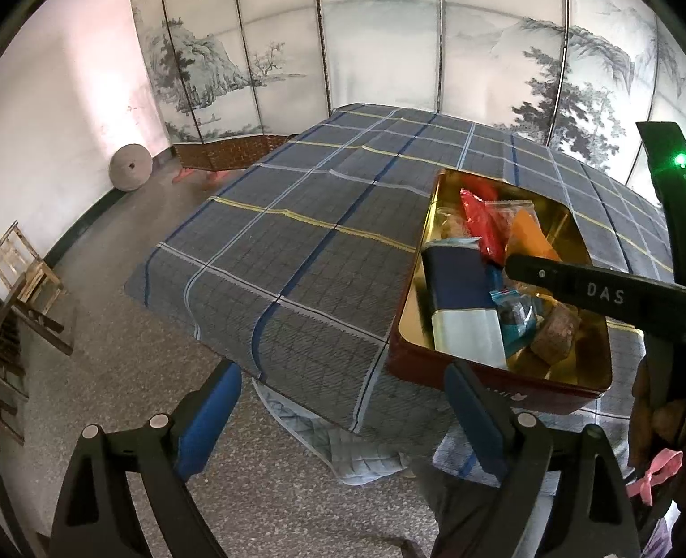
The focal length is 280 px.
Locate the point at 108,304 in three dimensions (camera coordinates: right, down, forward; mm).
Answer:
(-1294, 125, 1107)

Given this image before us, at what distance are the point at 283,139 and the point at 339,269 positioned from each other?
4.665 feet

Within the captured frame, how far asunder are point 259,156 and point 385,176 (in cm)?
145.3

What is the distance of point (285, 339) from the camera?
8.66 inches

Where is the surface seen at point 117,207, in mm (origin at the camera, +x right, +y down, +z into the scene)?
(-2110, -688, 1877)

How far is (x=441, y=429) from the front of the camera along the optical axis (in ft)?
0.559

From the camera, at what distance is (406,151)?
441 millimetres

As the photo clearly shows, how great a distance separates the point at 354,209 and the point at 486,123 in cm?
100.5

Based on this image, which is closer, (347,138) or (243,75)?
(347,138)

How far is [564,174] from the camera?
1.341 ft

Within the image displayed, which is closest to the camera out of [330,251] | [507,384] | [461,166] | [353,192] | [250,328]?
[507,384]

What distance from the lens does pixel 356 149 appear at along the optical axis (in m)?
0.453

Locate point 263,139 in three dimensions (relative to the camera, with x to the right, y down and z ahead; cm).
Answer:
(-47.5, -83.4, 145.1)

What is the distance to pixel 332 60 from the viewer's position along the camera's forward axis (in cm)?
93.3

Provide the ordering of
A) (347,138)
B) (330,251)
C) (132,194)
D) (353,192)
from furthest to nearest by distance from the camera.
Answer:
(132,194), (347,138), (353,192), (330,251)

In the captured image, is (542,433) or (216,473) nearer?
(542,433)

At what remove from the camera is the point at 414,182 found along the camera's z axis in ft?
1.206

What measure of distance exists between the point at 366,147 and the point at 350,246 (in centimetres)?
26.8

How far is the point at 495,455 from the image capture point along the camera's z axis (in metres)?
0.059

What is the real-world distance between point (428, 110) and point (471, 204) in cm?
99.9

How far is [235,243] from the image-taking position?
30.3cm

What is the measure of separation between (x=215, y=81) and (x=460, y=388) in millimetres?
1805

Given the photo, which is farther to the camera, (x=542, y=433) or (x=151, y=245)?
(x=151, y=245)
